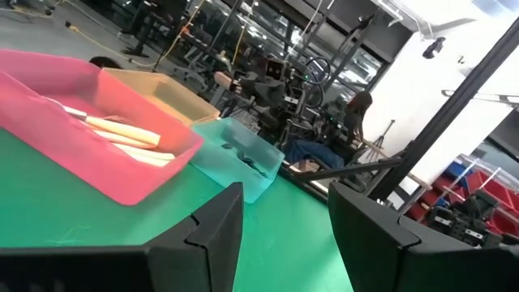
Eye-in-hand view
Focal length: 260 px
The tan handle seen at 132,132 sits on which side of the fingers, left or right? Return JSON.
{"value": "left"}
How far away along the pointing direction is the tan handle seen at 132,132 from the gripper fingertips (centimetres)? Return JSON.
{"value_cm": 32.5}
